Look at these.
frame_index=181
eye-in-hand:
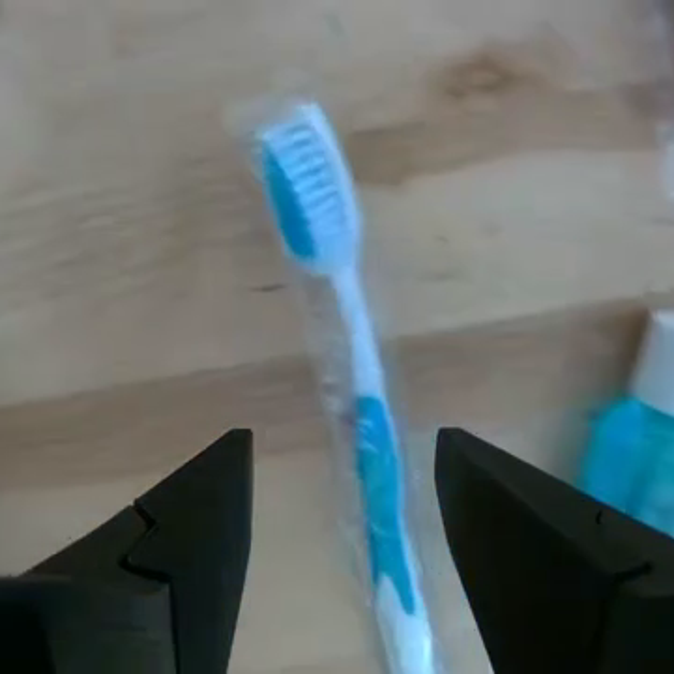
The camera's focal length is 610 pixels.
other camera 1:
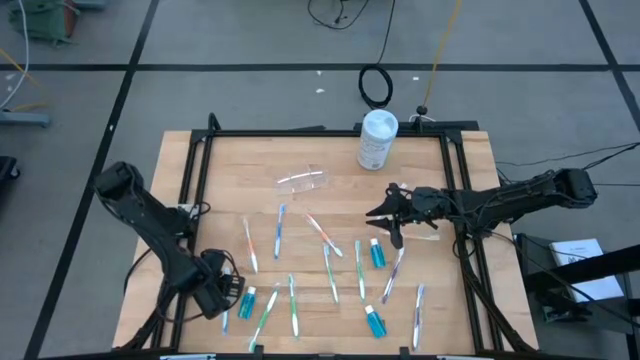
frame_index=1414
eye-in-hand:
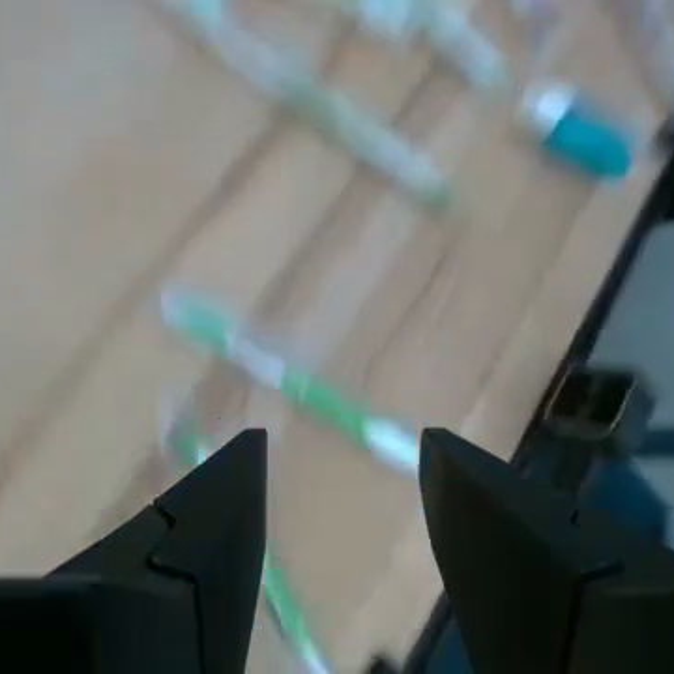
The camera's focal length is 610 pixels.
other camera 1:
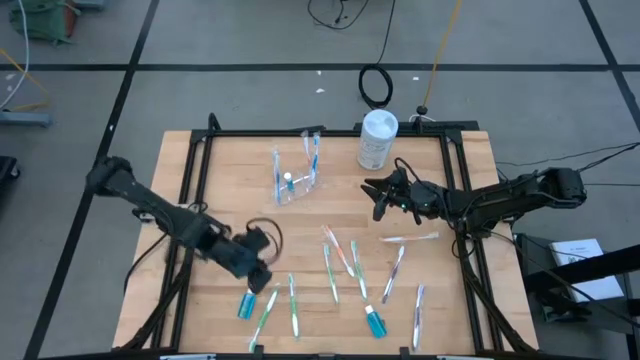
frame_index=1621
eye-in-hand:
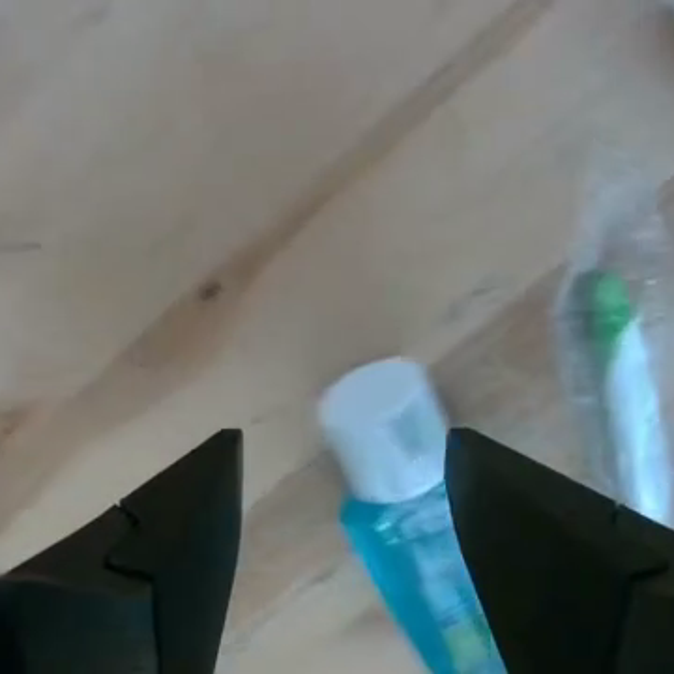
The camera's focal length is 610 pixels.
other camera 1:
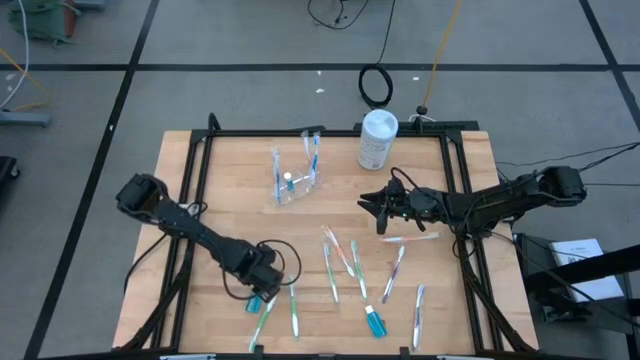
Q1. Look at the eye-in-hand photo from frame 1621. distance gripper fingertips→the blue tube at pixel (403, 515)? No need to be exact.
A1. 3 centimetres

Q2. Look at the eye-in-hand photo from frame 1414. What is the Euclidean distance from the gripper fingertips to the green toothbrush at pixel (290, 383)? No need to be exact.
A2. 18 centimetres

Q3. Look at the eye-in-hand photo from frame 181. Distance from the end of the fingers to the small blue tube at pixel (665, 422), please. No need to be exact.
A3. 8 centimetres

